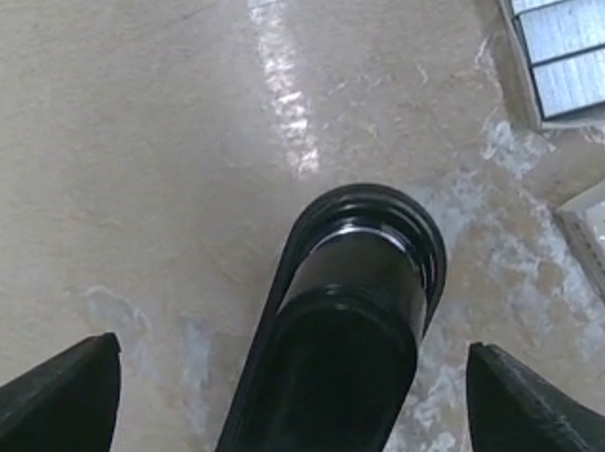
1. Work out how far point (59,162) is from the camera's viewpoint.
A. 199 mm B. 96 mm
A.
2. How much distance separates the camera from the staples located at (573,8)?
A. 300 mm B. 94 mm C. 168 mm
C.
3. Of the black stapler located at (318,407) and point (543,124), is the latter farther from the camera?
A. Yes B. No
A.
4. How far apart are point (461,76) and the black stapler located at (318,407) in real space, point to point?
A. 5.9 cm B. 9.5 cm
B.
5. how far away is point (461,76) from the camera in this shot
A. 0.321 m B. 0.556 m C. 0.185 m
C.
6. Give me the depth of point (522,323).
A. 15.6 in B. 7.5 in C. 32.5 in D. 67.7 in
B.
